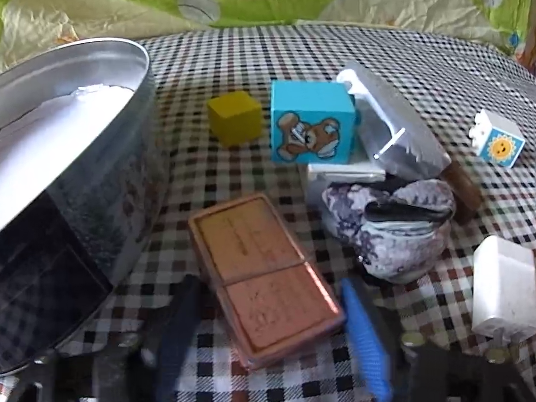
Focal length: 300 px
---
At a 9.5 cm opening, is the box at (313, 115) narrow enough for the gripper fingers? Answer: Yes
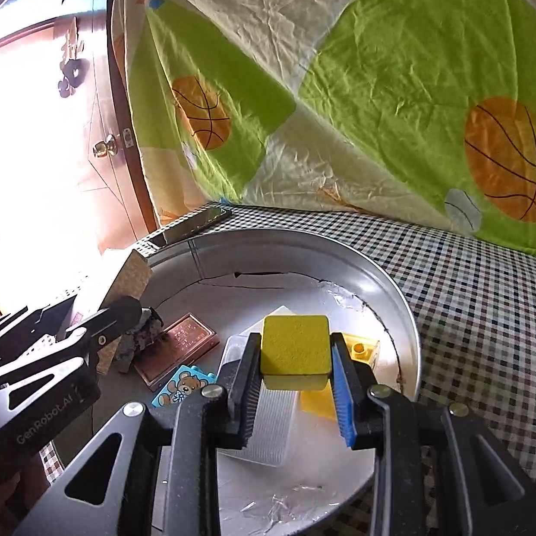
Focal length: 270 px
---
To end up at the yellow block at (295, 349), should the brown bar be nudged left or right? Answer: Right
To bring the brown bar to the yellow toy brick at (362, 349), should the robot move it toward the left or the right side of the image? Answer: Right
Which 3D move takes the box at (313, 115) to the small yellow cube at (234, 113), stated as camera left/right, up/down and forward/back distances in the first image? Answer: Left by 4.1 cm; up by 1.9 cm; forward by 5.5 cm
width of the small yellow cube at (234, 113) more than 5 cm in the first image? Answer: No
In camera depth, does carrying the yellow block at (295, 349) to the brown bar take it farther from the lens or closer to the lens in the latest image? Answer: Farther
